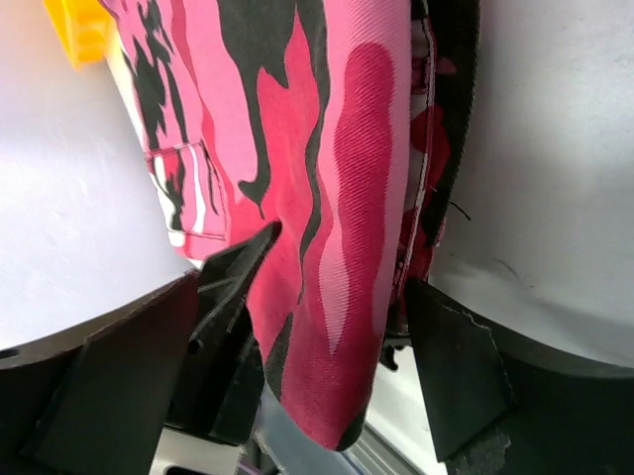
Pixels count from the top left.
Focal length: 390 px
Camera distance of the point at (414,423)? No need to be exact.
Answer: 26 cm
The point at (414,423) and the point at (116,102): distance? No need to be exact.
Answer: 88 cm
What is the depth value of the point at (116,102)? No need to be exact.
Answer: 84 cm
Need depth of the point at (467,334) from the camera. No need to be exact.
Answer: 9 cm
